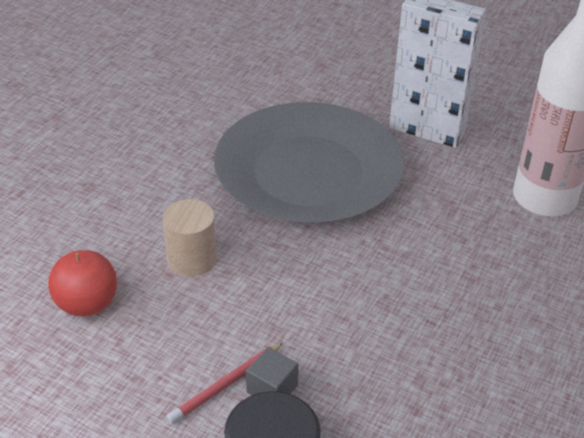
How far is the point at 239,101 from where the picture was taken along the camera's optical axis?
123.0 centimetres

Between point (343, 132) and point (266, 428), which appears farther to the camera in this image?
point (343, 132)

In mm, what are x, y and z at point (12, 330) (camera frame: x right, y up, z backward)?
(-282, -113, -935)

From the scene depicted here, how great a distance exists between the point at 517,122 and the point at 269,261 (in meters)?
0.412

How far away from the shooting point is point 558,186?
1.041 meters

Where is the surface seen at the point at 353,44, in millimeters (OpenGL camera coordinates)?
(89, 252, -1337)

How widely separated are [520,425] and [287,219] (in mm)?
335

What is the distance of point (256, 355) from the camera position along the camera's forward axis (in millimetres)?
904

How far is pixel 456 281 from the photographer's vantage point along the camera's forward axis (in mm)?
993

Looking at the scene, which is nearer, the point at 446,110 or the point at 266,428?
the point at 266,428

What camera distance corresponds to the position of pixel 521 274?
1.002 m

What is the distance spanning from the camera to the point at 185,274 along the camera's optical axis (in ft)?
3.252

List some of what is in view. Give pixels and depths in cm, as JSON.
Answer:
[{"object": "box", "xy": [436, 68], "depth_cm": 110.3}, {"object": "block", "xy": [271, 373], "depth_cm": 85.5}]

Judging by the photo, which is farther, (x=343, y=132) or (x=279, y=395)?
(x=343, y=132)

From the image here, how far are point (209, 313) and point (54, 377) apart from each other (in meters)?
0.167

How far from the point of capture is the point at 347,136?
1.163 meters

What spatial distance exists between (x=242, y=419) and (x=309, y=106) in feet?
1.625

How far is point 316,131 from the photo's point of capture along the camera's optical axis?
46.17 inches
